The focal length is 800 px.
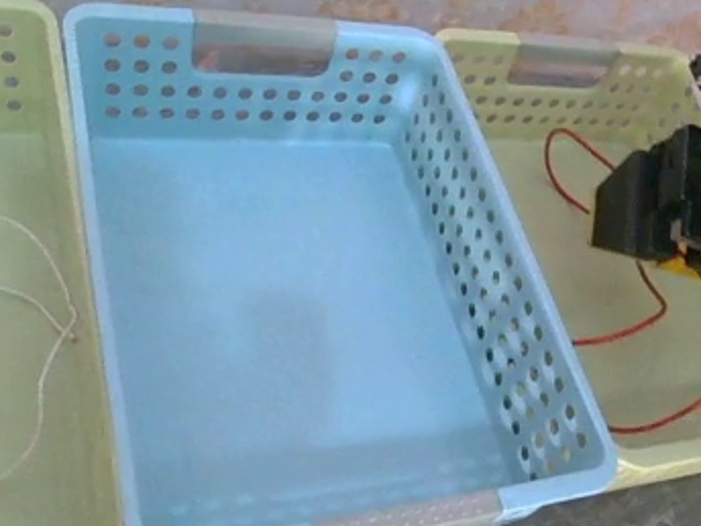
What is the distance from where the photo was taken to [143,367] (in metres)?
0.403

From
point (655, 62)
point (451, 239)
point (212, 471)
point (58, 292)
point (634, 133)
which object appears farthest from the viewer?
point (634, 133)

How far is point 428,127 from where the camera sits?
0.498m

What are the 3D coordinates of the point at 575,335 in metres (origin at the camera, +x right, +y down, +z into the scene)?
(0.141, 0.045, 0.491)

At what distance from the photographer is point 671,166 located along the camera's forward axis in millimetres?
405

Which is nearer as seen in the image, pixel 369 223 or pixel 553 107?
pixel 369 223

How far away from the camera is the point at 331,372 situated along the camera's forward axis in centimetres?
42.9

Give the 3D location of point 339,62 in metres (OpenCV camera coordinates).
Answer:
(-0.006, -0.117, 0.489)

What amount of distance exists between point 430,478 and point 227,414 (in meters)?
0.109

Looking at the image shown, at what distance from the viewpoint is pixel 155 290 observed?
1.417ft

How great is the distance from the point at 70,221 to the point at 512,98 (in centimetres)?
31.0

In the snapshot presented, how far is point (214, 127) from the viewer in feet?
1.641

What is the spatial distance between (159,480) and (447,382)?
0.536 ft

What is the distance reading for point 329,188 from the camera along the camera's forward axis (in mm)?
509

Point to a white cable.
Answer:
[43, 272]

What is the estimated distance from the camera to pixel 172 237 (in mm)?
456

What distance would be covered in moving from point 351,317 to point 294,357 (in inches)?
1.75
